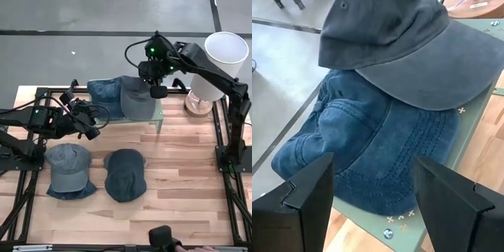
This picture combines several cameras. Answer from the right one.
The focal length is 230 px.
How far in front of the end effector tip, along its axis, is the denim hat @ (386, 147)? 11.1 cm in the pointing direction.
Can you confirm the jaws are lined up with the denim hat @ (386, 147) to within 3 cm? No.
